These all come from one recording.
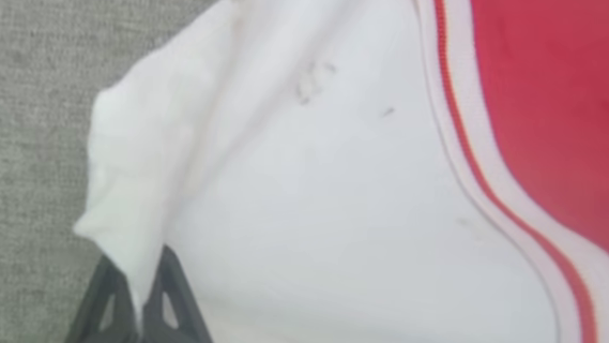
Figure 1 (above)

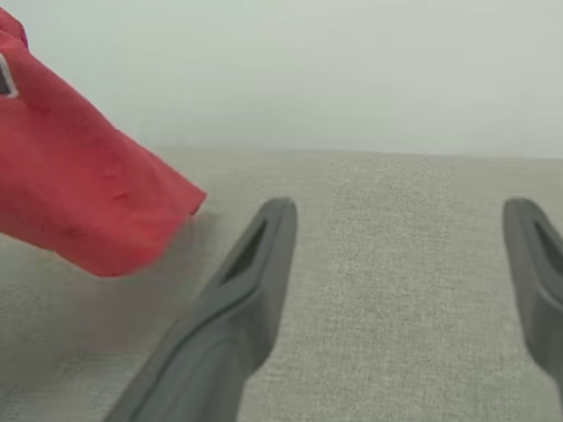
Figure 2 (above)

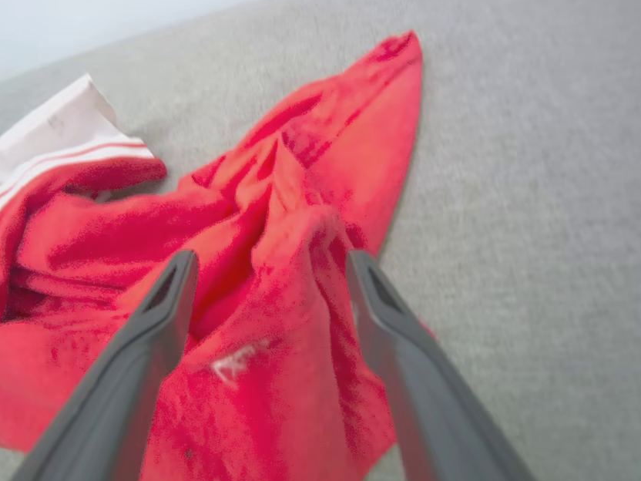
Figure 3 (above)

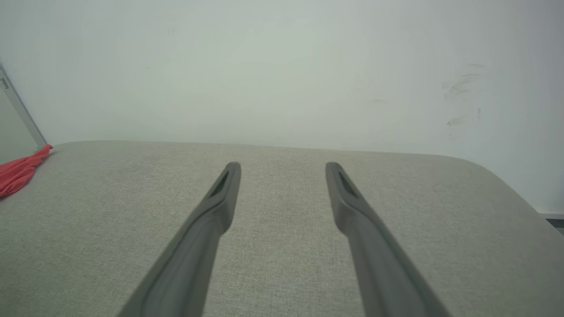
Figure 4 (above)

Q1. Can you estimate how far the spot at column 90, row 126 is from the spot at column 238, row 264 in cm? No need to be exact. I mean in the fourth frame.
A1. 86 centimeters.

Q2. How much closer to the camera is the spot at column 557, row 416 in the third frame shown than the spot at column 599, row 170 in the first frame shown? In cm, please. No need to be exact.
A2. 4 centimeters.

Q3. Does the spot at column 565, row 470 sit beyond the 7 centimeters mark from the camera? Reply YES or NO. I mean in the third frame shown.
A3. YES.

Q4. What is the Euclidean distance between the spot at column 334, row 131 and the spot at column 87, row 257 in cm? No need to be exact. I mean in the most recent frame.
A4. 57 centimeters.

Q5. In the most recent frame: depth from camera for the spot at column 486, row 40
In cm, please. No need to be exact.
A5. 47 centimeters.

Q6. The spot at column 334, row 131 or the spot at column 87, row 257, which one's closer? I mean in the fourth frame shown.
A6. The spot at column 87, row 257.

